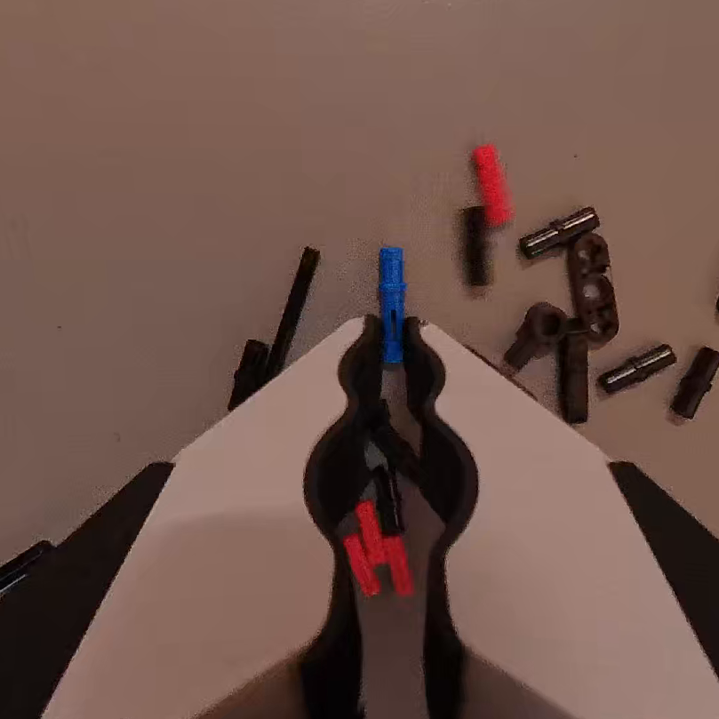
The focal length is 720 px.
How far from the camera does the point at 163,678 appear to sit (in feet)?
0.220

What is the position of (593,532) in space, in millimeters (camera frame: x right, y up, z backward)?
(28, -20, -82)

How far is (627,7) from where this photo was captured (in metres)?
0.142

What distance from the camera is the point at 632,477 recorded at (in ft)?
0.297

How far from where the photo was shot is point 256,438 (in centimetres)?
9.9

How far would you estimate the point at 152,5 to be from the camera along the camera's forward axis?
14.3 cm

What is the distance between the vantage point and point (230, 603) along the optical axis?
0.244 ft

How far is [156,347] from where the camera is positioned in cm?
15.6

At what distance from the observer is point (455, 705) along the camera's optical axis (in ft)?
0.243

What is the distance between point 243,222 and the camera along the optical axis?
0.151 metres
